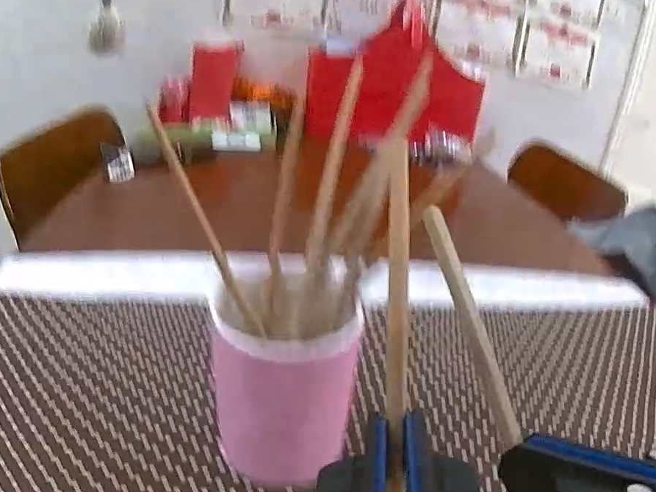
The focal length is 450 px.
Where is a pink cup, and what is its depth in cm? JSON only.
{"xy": [282, 395], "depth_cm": 23.1}
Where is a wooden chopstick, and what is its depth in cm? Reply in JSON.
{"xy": [253, 322], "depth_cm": 23.6}
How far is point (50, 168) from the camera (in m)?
0.617
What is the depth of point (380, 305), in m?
0.458
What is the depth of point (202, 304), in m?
0.409
